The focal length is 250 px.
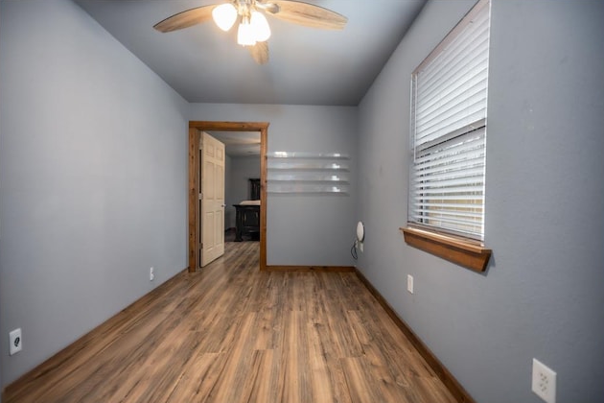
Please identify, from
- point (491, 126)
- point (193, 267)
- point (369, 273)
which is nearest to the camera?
point (491, 126)

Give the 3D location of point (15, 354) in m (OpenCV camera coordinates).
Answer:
(-1.48, 0.79, 1.33)

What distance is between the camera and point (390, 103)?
7.53ft

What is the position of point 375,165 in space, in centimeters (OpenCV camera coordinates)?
(79, -39, 272)

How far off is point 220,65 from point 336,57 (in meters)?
1.10

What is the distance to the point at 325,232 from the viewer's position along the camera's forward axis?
3.59 meters

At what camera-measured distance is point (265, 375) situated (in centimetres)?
143

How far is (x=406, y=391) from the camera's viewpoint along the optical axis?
1.32m

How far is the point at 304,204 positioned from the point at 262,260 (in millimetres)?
972

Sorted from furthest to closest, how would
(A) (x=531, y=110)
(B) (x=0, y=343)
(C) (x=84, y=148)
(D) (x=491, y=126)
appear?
(C) (x=84, y=148), (B) (x=0, y=343), (D) (x=491, y=126), (A) (x=531, y=110)

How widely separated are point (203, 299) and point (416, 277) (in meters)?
1.97

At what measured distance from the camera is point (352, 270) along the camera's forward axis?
3.55 m

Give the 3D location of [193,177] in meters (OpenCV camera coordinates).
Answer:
(-1.46, -0.33, 3.44)

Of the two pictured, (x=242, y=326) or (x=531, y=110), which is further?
(x=242, y=326)

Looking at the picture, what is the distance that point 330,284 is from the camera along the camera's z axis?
3013 millimetres

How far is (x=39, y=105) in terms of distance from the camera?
1.45 metres

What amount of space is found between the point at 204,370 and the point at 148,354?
446 millimetres

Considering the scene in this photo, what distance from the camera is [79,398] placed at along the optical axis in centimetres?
128

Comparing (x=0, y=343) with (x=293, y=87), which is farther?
(x=293, y=87)

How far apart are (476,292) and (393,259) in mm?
993

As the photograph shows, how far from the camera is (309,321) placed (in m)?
2.06

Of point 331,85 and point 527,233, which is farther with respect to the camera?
point 331,85

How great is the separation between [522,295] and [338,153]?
2.87m
